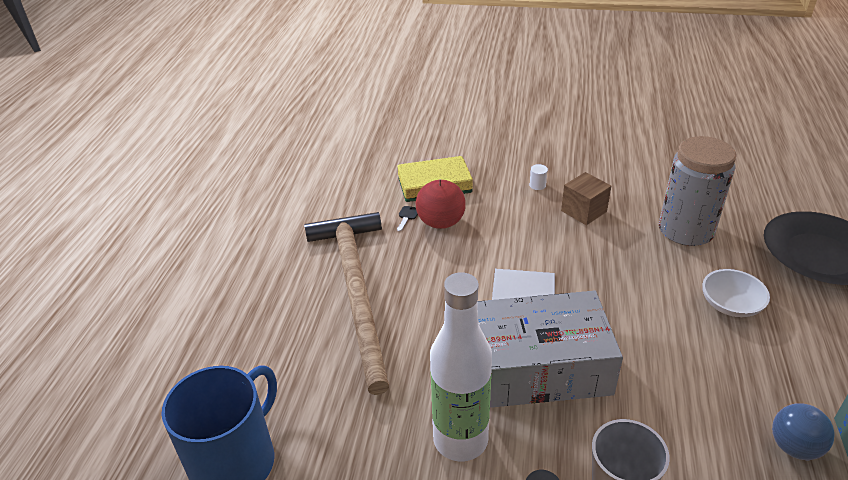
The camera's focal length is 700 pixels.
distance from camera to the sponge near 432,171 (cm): 111
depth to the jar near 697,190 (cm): 93
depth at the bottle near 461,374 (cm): 66
